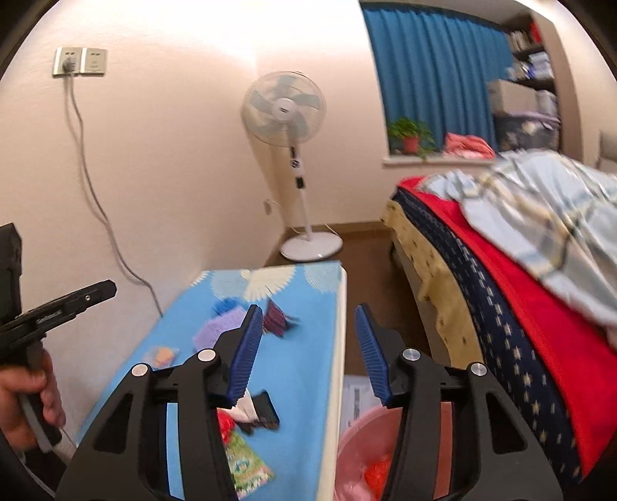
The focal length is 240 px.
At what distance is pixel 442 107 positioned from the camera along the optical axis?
1.618m

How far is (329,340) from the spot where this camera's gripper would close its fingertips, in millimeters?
302

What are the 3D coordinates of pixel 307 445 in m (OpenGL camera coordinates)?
(-0.001, -0.252, -0.236)

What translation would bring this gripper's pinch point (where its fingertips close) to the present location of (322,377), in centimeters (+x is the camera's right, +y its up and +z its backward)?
(2.1, -15.8, -20.5)

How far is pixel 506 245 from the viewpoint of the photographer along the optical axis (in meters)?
0.327

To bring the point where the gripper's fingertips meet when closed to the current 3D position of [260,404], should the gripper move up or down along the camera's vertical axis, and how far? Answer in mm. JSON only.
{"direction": "down", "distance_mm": 196}

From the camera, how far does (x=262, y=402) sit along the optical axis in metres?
0.309

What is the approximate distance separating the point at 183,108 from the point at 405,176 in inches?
53.73

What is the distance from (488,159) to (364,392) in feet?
5.566

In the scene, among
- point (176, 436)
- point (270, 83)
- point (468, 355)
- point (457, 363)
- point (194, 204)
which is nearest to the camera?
point (176, 436)

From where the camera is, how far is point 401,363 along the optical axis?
0.073m

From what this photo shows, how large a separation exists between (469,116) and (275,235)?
2095 mm

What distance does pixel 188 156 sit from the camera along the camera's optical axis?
0.681 meters

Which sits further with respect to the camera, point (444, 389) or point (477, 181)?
point (477, 181)

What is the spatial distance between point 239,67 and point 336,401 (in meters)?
1.512

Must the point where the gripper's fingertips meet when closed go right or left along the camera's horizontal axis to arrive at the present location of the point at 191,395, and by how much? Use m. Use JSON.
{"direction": "left", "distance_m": 0.036}

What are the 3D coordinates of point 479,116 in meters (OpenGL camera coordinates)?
(1.644, 1.313, -1.550)

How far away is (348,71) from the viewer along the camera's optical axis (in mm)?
1172

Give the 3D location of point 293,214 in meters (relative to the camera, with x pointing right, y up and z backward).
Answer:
(-0.104, 0.280, -1.676)

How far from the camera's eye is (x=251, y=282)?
0.643 meters

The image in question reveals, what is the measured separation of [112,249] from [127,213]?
0.316ft

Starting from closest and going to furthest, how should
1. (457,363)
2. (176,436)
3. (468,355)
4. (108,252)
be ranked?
(176,436) < (468,355) < (457,363) < (108,252)

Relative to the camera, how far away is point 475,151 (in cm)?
128.9

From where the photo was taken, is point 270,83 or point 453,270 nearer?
point 453,270

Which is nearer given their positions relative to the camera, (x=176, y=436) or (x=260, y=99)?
(x=176, y=436)

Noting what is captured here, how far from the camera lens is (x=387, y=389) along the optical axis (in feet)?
0.215

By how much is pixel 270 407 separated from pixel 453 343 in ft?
1.185
